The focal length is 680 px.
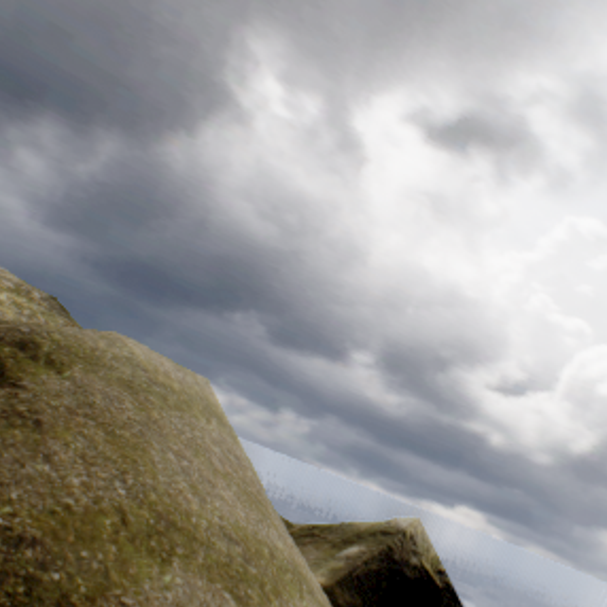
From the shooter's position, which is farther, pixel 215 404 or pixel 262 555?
pixel 215 404

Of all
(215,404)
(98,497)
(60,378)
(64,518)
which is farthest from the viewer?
(215,404)

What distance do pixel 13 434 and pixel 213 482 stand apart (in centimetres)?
301

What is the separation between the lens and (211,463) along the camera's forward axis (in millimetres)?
10707

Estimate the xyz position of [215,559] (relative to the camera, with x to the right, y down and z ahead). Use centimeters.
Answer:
(-100, 319, 857)

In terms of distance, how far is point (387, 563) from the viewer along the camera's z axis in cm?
2783

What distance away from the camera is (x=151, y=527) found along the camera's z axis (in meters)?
8.12

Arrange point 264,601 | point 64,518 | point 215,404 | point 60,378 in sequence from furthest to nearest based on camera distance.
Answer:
point 215,404, point 60,378, point 264,601, point 64,518

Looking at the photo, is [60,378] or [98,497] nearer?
[98,497]

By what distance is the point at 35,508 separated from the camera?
7381 millimetres

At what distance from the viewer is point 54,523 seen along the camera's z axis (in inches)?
288

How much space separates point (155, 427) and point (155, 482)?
129cm

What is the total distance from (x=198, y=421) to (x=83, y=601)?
4.98 m

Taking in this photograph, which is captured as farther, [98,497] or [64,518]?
[98,497]

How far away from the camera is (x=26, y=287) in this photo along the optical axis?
160ft

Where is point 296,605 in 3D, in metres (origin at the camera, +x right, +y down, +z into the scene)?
(-0.03, 4.25, 9.45)

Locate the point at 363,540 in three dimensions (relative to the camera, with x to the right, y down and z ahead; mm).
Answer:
(2843, 10462, 29271)

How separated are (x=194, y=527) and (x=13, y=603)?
2.66 metres

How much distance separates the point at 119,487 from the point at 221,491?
2175 mm

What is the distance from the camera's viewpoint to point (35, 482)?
769 centimetres

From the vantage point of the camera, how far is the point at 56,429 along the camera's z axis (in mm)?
8538

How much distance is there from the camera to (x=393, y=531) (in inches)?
1165

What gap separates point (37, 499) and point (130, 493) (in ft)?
3.77
